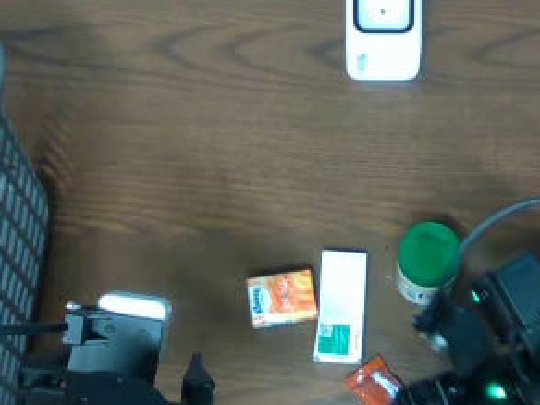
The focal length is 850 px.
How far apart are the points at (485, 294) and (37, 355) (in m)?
0.33
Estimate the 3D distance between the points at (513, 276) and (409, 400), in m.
0.14
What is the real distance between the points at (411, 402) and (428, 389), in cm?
2.3
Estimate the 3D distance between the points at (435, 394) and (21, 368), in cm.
32.8
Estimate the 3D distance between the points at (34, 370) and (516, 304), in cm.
34.6
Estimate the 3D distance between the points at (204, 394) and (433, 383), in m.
0.22
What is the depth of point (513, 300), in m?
0.64
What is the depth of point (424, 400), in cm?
71.8
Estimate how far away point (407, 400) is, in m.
0.71
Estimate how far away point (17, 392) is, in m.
0.57
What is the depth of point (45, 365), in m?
0.56
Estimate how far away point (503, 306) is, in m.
0.66
